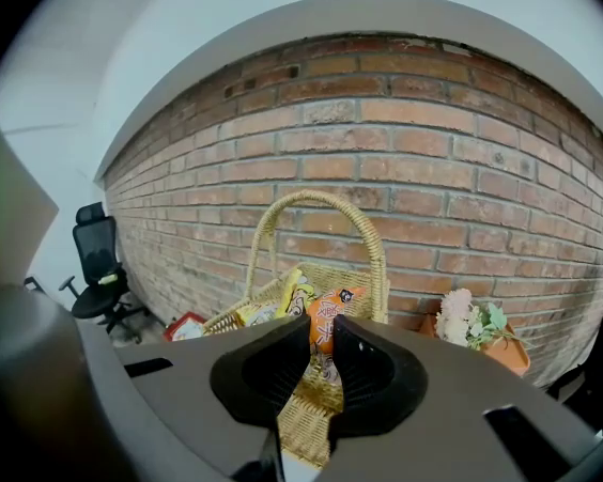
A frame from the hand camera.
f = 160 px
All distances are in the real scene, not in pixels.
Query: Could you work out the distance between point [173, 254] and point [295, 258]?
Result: 0.623m
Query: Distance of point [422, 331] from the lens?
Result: 0.291m
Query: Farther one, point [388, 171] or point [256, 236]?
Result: point [388, 171]
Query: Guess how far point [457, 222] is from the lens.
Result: 0.236m
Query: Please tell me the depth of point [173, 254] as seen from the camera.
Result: 0.649m
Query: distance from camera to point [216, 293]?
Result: 0.586m
